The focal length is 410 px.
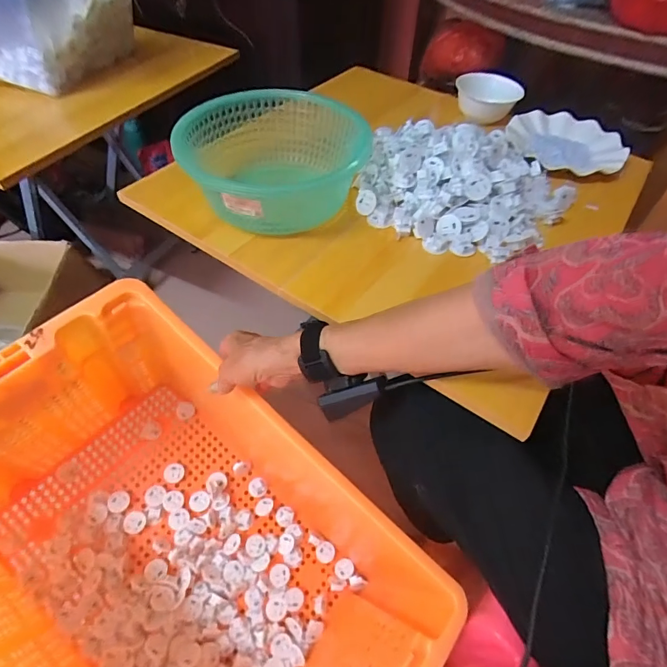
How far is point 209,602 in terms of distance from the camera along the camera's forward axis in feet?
2.095

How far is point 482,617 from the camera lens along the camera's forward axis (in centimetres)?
45.0

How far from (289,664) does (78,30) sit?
112.6 centimetres

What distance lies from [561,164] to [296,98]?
16.21 inches

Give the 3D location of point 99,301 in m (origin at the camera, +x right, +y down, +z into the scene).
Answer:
(-0.296, -0.041, 0.518)

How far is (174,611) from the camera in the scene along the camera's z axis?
62.2 centimetres

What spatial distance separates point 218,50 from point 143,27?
0.189 metres

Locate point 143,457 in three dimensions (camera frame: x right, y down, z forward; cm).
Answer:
(-33.4, 21.7, 72.0)

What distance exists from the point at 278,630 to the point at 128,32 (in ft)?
3.994

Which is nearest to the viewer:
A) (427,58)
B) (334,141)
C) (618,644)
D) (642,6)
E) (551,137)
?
(618,644)

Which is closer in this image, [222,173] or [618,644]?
[618,644]

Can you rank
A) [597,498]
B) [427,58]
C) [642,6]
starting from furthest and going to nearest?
[427,58], [642,6], [597,498]

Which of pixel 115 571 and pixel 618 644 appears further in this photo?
pixel 115 571

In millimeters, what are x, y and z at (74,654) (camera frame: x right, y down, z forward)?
(-369, 456, 581)

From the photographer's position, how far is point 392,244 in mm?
527

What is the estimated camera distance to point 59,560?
63.1cm

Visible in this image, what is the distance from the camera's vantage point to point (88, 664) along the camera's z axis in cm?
58.4

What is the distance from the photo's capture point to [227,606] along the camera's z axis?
0.647m

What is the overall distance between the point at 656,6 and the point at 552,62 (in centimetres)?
27.8

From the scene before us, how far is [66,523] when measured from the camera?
25.69 inches

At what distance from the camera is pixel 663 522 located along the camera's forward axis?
335 millimetres

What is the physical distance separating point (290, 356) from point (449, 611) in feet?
1.126

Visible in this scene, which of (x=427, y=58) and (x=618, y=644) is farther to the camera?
(x=427, y=58)
